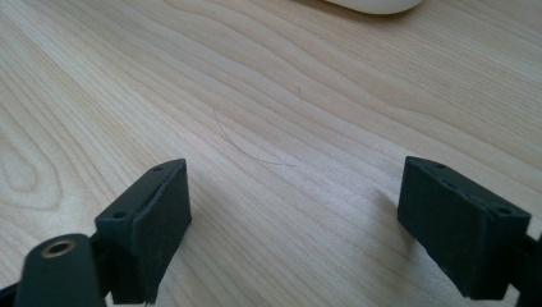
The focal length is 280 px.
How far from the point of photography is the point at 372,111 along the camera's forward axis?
0.133 m

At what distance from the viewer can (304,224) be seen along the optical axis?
108 millimetres

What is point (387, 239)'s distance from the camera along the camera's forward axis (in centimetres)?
10.5

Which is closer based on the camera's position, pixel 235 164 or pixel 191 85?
pixel 235 164

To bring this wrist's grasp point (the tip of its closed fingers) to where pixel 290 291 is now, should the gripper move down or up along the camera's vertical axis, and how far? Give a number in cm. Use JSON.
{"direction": "down", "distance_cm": 4.2}

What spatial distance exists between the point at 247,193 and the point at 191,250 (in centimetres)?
3.0

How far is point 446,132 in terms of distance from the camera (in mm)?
127

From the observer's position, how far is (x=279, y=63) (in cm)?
14.8

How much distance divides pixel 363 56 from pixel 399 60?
0.019 m

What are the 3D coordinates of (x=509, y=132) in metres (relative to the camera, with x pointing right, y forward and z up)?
(0.109, 0.126, 0.010)

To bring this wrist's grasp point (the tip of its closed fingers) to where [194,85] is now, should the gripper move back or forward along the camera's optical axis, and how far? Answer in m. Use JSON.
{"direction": "forward", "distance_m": 0.030}

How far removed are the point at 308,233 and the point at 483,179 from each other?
78 millimetres

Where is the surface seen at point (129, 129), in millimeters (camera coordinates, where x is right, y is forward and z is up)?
(-66, 130, 11)

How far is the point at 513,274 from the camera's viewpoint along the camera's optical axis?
0.060 meters

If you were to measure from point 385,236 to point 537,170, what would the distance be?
0.244 ft

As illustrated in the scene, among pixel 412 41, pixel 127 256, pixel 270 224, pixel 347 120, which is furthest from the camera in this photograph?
pixel 412 41

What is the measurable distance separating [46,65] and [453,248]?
199 mm

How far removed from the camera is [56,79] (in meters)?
0.145

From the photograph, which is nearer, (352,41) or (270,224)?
(270,224)

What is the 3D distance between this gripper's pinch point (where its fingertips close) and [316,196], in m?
0.015

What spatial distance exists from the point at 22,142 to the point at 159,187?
0.101m

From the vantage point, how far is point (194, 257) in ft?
0.337

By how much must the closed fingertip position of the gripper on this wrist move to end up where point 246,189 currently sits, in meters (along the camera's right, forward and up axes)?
(-0.019, 0.003, -0.009)

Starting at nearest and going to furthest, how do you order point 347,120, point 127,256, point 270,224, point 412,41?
1. point 127,256
2. point 270,224
3. point 347,120
4. point 412,41

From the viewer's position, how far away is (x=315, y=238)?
0.346ft

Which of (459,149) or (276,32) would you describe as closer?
(459,149)

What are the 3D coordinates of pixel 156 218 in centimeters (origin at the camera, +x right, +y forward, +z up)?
(-2.8, 6.8, -1.6)
